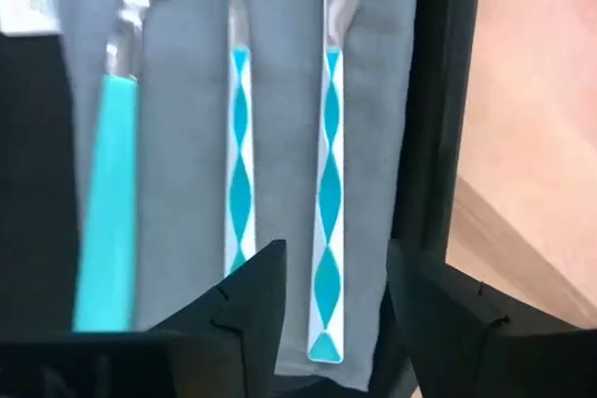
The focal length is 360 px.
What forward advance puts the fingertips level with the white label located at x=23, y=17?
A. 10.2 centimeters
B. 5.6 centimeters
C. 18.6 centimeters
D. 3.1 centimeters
B
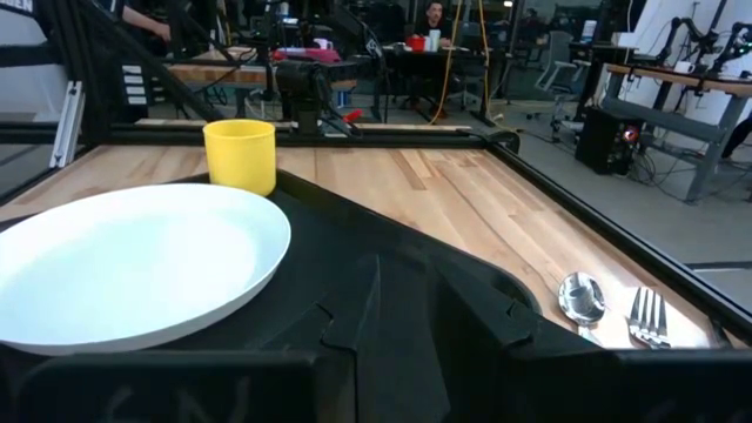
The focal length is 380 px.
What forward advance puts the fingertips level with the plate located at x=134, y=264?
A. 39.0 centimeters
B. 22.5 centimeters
B
